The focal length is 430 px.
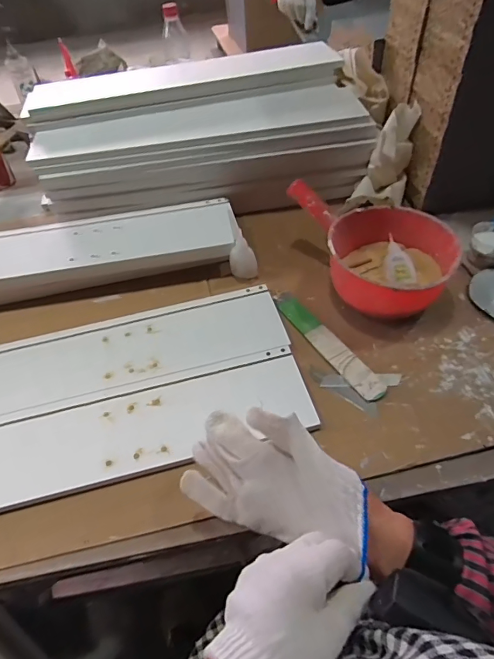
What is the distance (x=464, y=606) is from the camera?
1.036ft

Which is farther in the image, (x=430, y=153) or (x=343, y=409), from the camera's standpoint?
(x=430, y=153)

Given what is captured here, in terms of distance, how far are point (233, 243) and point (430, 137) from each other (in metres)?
0.371

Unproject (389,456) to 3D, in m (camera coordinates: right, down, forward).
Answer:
(0.160, 0.143, 0.500)

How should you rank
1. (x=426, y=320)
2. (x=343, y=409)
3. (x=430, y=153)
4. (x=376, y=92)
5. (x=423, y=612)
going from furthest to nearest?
(x=376, y=92) > (x=430, y=153) > (x=426, y=320) > (x=343, y=409) > (x=423, y=612)

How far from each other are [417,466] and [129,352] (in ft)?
1.260

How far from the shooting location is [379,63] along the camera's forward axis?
2.653 ft

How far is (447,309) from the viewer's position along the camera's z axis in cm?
63.0

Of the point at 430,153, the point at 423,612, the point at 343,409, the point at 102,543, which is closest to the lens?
the point at 423,612

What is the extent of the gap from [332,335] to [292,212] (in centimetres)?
25.3

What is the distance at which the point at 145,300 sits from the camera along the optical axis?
0.678 meters

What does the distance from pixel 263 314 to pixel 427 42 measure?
488mm

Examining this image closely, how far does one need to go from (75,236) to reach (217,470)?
1.578 feet

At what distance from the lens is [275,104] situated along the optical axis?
32.27 inches

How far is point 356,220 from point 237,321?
0.232 meters

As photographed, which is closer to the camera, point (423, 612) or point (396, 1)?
point (423, 612)

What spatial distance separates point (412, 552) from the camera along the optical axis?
0.335 m

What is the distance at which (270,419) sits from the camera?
38.6cm

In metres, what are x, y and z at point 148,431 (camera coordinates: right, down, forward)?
(-0.119, 0.121, 0.514)

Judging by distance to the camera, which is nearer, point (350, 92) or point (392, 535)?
point (392, 535)

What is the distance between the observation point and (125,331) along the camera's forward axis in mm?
618

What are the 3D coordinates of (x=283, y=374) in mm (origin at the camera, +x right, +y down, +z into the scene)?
(46, 57, 560)

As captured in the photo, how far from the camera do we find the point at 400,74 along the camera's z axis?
2.473 ft
